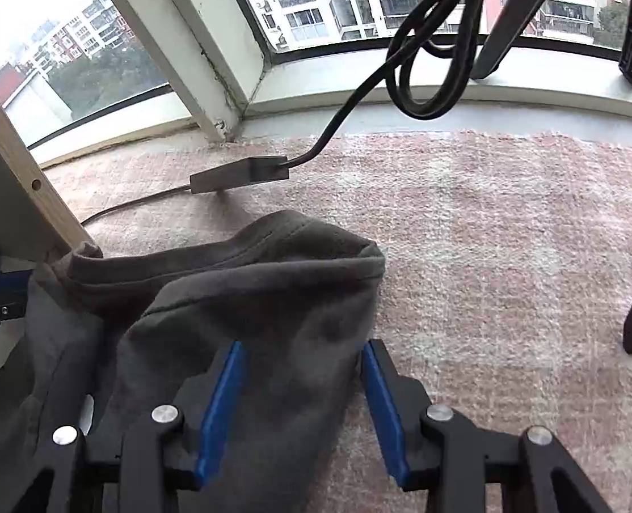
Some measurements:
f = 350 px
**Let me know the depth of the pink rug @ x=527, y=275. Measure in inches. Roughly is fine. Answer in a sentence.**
The distance from the camera to the pink rug @ x=527, y=275 comes out to 5 inches.

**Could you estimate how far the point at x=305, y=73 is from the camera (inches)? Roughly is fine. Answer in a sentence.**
Looking through the camera, the point at x=305, y=73 is about 8 inches away.

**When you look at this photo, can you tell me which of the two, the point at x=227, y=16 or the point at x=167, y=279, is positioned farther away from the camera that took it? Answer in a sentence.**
Out of the point at x=227, y=16 and the point at x=167, y=279, the one further from the camera is the point at x=227, y=16.

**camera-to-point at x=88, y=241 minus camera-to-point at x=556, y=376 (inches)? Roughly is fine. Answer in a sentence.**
Compared with the point at x=556, y=376, the point at x=88, y=241 is farther from the lens by 4 inches.

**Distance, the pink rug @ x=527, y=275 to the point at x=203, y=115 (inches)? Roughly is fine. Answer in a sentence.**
The distance of the pink rug @ x=527, y=275 from the point at x=203, y=115 is about 8 inches.

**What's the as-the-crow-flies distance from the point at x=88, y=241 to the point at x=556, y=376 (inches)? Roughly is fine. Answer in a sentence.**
The segment joining the point at x=88, y=241 and the point at x=556, y=376 has a length of 11 inches.

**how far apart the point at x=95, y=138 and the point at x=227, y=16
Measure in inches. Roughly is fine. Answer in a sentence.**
Taking depth into account, the point at x=95, y=138 and the point at x=227, y=16 are 8 inches apart.

